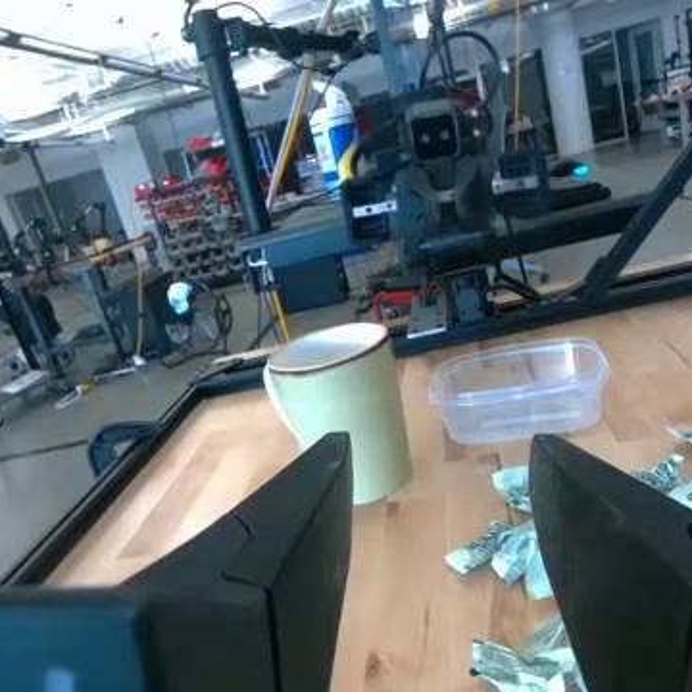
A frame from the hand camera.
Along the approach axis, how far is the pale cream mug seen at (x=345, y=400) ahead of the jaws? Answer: ~0.265 m
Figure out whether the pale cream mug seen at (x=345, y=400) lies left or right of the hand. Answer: Left
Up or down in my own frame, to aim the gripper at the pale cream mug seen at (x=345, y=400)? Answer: Down
